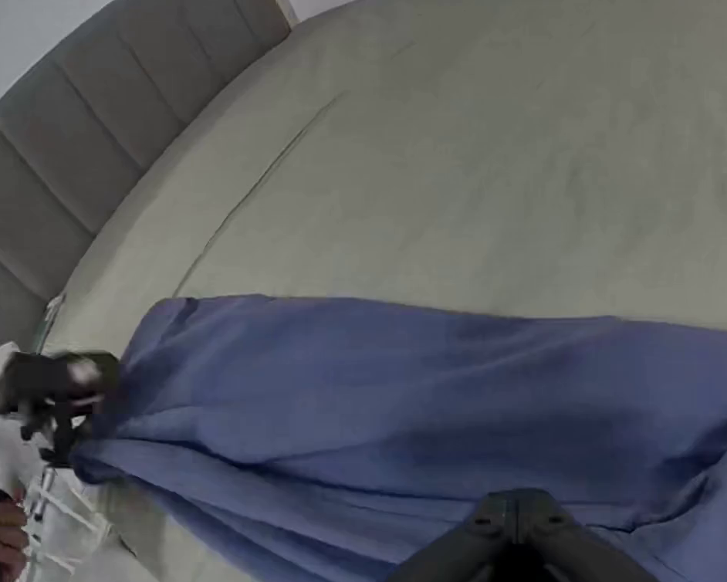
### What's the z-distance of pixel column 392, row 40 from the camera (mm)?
611 mm

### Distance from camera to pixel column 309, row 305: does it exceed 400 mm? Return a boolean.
False

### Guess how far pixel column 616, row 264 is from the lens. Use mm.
203 mm

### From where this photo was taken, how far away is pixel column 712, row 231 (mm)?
181 mm

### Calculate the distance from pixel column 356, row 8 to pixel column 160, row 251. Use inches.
29.5 in

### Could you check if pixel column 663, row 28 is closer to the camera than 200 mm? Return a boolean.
False

